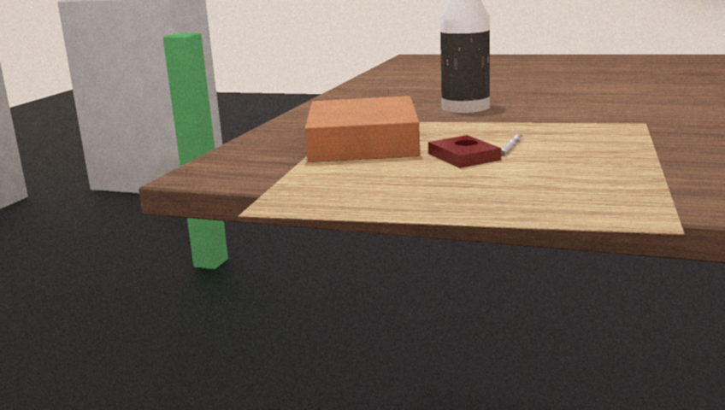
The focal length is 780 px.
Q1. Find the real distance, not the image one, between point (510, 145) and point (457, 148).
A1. 6.4 cm

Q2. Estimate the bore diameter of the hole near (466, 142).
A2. 2.4 cm

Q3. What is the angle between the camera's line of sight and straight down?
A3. 71 deg

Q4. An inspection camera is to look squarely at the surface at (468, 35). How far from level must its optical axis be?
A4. 1 deg

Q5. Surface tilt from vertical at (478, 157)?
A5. 0 deg

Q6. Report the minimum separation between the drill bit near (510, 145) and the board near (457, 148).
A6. 0.6 cm

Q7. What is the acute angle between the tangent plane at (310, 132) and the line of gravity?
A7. 1 deg

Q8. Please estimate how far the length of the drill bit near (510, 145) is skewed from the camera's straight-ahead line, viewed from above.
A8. 26 deg

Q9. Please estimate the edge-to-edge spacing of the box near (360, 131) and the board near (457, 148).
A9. 0.9 cm

